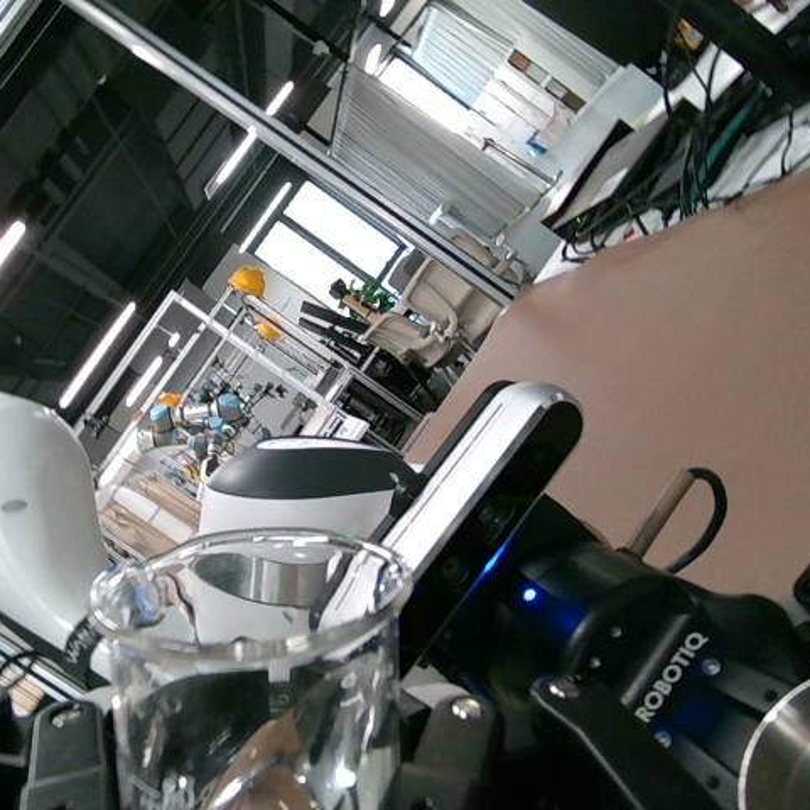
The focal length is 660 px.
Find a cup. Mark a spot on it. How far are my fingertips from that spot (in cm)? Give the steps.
Where the fingertips would meet: at (283, 645), depth ≈ 16.4 cm
Cup: at (257, 675), depth ≈ 9.2 cm
Ahead = object depth - fingertip depth = 9.2 - 16.4 = -7.2 cm
Right of the fingertips ≈ 0.1 cm
Down from the fingertips ≈ -2.2 cm
Distance = √(ahead² + right² + down²) = √((-7.2)² + 0.1² + (-2.2)²) = 7.5 cm
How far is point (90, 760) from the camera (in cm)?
9.6
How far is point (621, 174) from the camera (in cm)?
100.0
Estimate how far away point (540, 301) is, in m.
1.135
